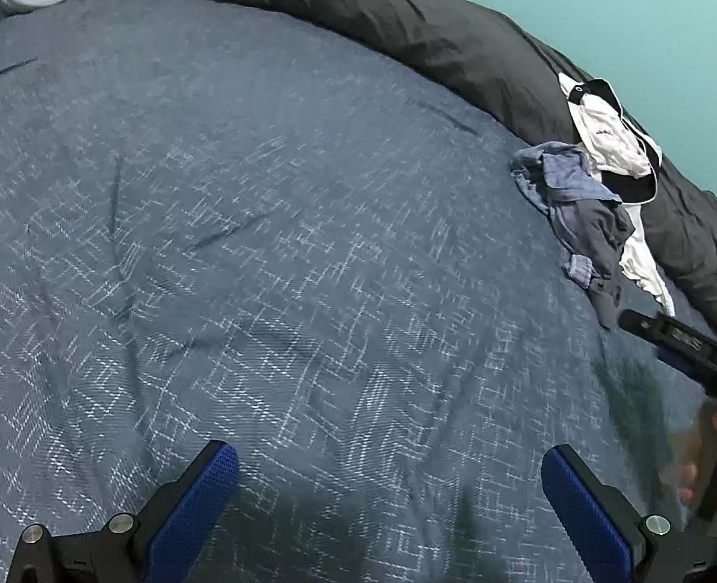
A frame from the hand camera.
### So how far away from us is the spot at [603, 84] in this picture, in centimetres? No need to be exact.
~52 centimetres

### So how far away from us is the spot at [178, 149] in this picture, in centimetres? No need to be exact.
~21 centimetres

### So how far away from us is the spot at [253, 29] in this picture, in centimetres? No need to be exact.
~42 centimetres

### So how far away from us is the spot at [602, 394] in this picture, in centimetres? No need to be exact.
~24 centimetres

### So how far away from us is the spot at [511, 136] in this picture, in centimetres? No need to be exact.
~53 centimetres

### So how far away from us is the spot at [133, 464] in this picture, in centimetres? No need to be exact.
~10 centimetres

